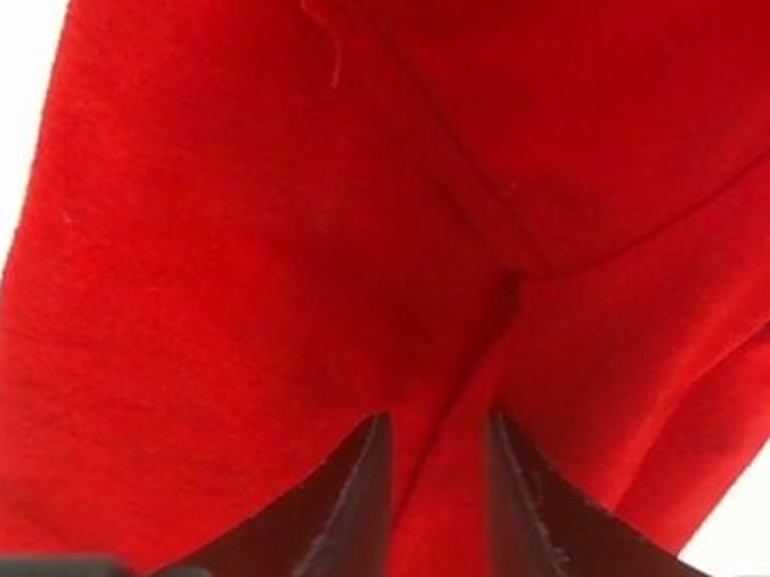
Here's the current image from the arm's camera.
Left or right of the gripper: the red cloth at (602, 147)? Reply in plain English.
With respect to the fingers, the red cloth is located on the right.
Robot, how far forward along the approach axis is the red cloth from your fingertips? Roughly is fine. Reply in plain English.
Measured along the approach axis, the fingertips are short of the red cloth by 0.03 m.
